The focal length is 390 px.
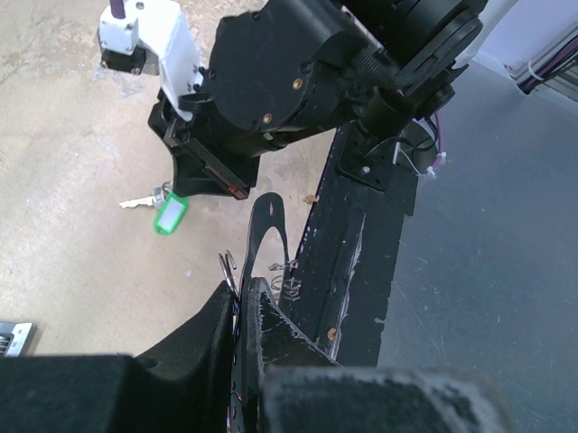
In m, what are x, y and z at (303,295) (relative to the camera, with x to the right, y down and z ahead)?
(0.015, 0.082, 0.405)

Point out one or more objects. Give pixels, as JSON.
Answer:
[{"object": "keyring", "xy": [255, 236]}]

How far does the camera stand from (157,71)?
250 mm

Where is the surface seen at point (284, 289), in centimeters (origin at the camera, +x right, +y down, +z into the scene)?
(-0.6, 7.5, 40.1)

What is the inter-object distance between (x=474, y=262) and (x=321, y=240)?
0.209m

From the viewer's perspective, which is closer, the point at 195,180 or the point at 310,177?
the point at 195,180

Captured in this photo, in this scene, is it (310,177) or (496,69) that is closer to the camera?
(310,177)

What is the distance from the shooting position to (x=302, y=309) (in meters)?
0.398

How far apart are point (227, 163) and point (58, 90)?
0.252 meters

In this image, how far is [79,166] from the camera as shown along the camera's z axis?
0.379m

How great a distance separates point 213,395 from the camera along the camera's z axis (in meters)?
0.067

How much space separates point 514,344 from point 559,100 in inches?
19.91

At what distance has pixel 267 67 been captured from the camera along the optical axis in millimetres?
185

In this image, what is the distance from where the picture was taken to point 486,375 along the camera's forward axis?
0.438 meters

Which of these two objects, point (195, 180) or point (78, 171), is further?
point (78, 171)

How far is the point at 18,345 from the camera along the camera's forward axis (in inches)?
11.34

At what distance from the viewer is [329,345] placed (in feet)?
1.275

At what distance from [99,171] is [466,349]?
44.1 cm
